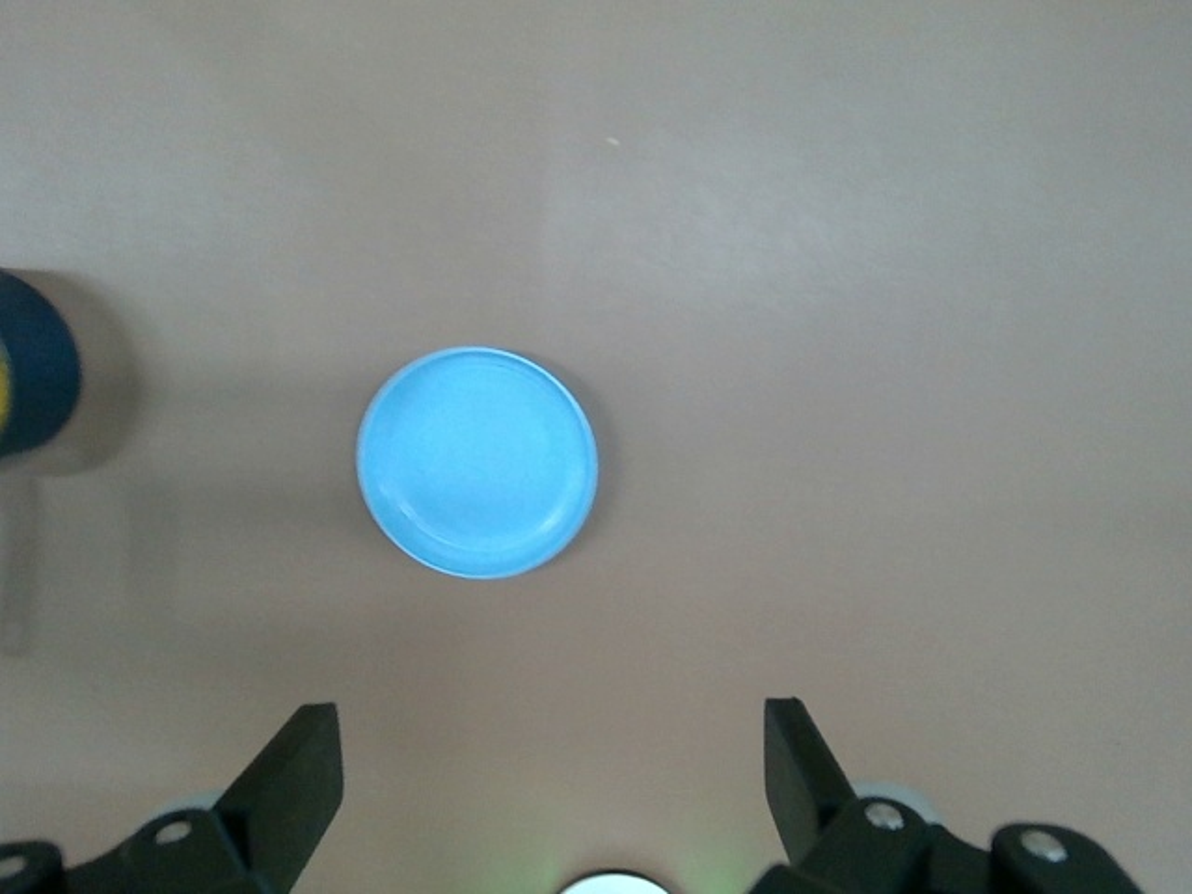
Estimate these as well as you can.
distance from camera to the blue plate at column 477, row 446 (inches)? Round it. That's 24 in.
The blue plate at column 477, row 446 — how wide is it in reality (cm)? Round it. Around 20 cm across.
